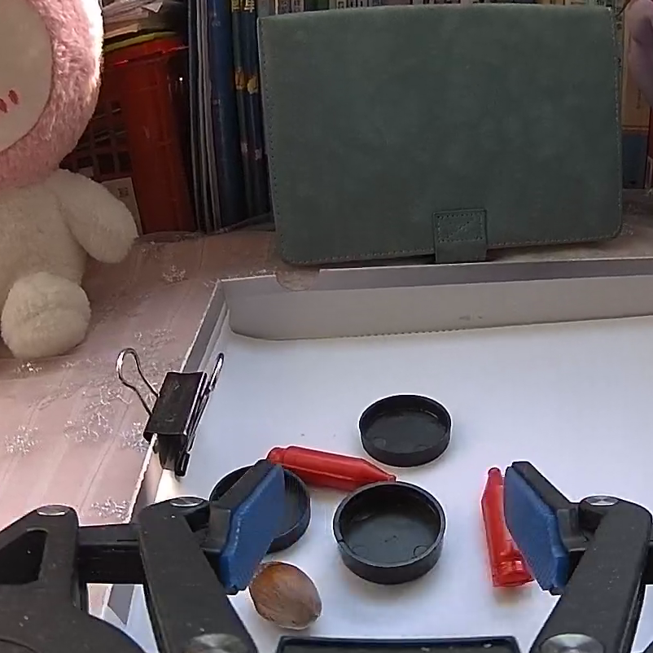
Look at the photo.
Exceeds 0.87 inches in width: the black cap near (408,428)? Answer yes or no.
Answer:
yes
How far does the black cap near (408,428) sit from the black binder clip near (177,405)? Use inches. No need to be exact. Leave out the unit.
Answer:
3
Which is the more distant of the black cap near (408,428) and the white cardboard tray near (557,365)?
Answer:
white cardboard tray
